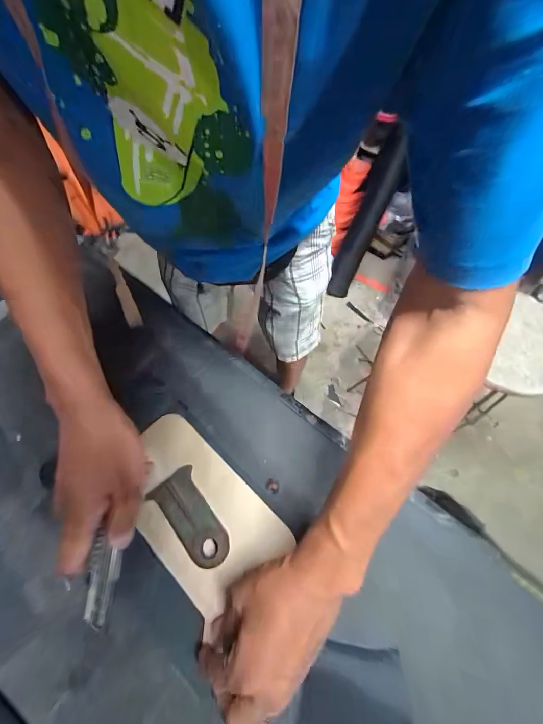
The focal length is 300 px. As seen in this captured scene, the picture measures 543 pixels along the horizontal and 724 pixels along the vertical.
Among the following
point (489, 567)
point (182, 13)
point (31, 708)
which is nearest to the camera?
point (182, 13)

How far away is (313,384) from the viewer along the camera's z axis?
1242 millimetres

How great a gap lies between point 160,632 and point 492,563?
15.00 inches

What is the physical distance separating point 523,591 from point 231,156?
1.714ft

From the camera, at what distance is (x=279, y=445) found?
1.345ft

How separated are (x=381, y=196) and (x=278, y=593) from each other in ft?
4.238

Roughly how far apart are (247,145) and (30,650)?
0.503m

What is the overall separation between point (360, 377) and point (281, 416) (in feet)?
3.023

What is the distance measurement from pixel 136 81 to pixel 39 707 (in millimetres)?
524

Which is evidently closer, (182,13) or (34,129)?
(182,13)

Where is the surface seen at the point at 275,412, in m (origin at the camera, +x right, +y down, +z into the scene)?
(0.006, 0.073, 0.437)

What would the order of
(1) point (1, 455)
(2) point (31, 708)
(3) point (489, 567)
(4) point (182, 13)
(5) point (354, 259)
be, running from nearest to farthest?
(4) point (182, 13)
(2) point (31, 708)
(3) point (489, 567)
(1) point (1, 455)
(5) point (354, 259)

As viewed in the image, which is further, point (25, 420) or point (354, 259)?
point (354, 259)

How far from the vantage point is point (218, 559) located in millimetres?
324

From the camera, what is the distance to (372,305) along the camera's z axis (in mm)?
1458

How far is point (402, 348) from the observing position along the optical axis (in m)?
0.222

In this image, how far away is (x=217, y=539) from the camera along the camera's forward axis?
1.092 feet

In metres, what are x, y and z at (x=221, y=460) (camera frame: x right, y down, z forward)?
(-0.065, 0.127, 0.388)

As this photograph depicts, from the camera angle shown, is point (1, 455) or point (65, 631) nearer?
point (65, 631)

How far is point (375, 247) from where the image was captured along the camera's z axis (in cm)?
161.6

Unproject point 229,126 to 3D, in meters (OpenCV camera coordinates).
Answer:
(-0.027, -0.152, 0.193)

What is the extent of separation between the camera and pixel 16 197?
0.238 meters

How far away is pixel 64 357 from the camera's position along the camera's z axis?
0.791ft
